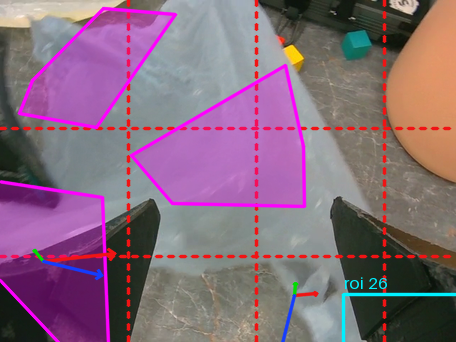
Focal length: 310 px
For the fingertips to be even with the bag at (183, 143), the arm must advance 14 centimeters.
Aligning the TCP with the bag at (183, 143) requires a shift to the left.
